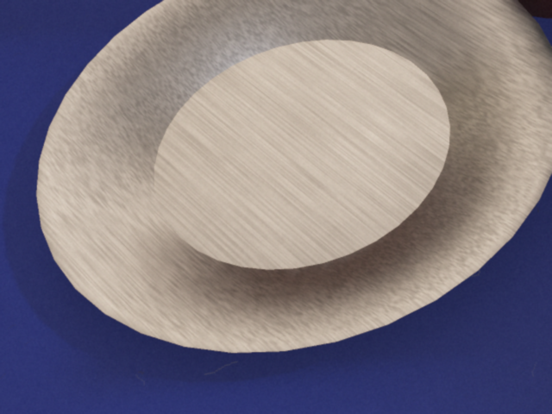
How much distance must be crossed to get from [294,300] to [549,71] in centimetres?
14.1

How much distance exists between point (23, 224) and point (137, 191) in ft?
0.176

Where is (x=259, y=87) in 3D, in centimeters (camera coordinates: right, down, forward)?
(-0.7, -5.3, 60.1)

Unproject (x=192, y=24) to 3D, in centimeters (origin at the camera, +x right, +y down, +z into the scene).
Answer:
(-3.8, -8.3, 62.4)

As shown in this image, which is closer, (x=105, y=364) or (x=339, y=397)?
(x=339, y=397)

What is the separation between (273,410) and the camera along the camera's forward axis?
49.8cm

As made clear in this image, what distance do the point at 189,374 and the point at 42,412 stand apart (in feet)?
0.192

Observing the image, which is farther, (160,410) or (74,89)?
(74,89)

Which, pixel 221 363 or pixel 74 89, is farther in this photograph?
pixel 74 89

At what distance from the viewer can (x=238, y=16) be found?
62.3 cm

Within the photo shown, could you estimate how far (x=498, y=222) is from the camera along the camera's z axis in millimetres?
507

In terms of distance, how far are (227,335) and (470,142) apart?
0.128 meters

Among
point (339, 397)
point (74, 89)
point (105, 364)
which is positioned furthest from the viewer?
point (74, 89)

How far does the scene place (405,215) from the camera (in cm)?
53.6

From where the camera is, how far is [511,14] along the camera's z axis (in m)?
0.574

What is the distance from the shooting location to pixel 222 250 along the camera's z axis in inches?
21.51

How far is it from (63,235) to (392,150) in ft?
0.455

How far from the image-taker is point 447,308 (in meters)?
0.508

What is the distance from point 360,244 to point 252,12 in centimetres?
14.4

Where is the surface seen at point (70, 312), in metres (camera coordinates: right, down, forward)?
(-0.083, 0.043, 0.550)

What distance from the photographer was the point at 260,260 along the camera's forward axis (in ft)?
1.767

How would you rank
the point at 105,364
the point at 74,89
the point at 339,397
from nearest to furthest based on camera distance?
the point at 339,397
the point at 105,364
the point at 74,89

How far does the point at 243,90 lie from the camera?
60.2 cm
